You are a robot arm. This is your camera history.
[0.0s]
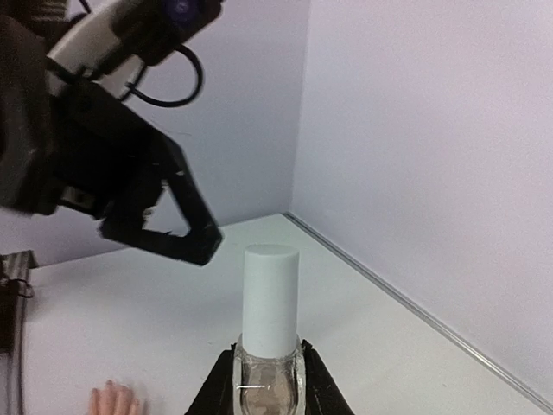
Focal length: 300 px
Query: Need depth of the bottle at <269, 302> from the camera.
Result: 7.9 centimetres.
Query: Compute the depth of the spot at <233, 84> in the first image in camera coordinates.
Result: 68.1 centimetres.
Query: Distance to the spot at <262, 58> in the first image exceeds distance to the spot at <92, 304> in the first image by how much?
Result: 20.9 centimetres.
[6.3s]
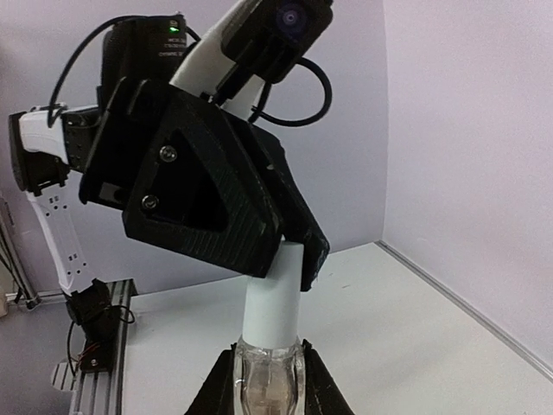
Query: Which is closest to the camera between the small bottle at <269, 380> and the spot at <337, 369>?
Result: The small bottle at <269, 380>.
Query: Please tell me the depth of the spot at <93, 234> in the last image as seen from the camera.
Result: 64.9 centimetres.
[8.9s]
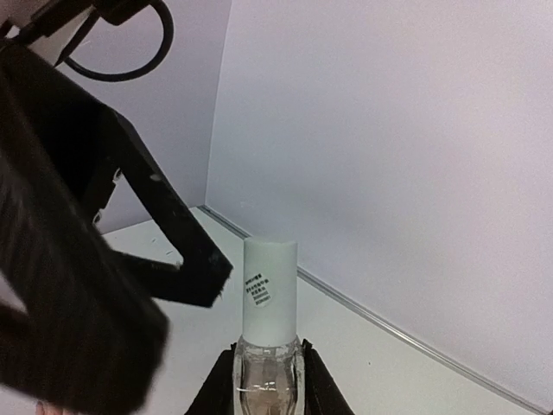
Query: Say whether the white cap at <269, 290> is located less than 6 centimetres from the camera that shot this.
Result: No.
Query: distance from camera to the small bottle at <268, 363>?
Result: 7.8 centimetres.
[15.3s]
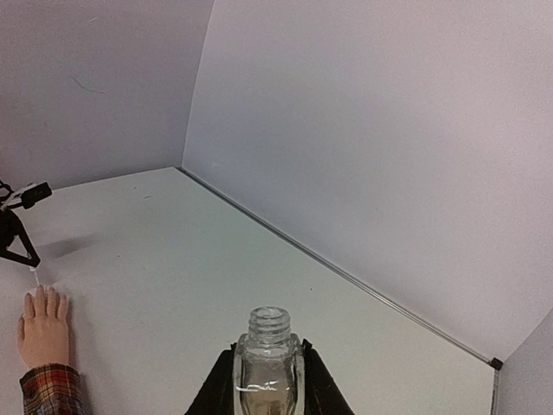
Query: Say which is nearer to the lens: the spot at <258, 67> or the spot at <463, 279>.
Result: The spot at <463, 279>.
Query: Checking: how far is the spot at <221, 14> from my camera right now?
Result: 78.9 centimetres.
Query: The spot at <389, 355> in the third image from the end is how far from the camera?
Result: 47.0 centimetres.
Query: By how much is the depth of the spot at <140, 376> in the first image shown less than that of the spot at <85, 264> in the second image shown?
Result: 9.2 centimetres.
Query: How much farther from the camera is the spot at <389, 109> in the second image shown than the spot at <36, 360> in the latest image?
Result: 51.3 centimetres.
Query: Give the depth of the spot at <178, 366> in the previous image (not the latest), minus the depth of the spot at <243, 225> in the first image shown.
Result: -41.3 centimetres.
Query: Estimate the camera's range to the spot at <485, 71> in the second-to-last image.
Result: 36.7 centimetres.
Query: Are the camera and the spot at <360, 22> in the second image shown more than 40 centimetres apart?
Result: Yes.
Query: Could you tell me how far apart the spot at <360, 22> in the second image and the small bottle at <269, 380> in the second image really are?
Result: 83.9 centimetres.
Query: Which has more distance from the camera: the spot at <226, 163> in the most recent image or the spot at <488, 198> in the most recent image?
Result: The spot at <226, 163> in the most recent image.
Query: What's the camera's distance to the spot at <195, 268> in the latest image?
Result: 57.2 centimetres.
